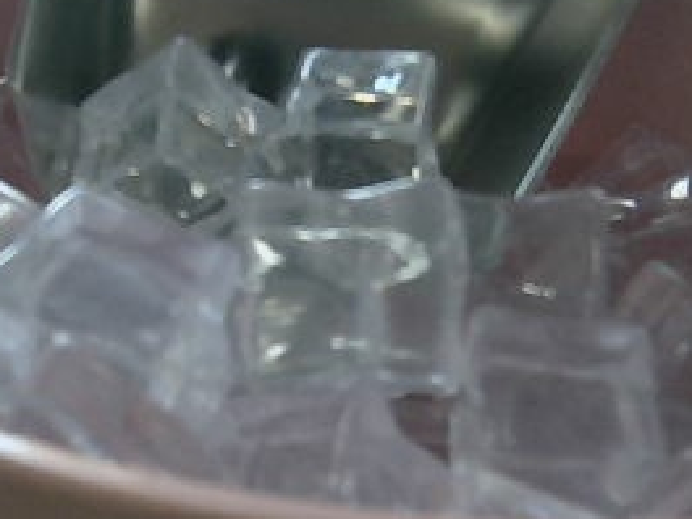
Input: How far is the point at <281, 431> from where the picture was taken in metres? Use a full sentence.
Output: The distance from the camera to the point at <281, 431> comes out to 0.156 meters.
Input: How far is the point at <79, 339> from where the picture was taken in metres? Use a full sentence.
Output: The camera sees the point at <79, 339> at a depth of 0.165 meters.
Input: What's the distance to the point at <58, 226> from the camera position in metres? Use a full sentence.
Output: The z-distance from the camera to the point at <58, 226> is 0.179 meters.
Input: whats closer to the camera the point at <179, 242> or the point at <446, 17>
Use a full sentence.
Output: The nearer to the camera, of the point at <179, 242> and the point at <446, 17>, is the point at <179, 242>.
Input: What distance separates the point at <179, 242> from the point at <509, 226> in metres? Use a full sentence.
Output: In the real scene, the point at <179, 242> and the point at <509, 226> are separated by 0.058 meters, point to point.
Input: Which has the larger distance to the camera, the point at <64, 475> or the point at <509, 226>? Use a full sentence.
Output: Seen from the camera, of the point at <64, 475> and the point at <509, 226> the further one is the point at <509, 226>.
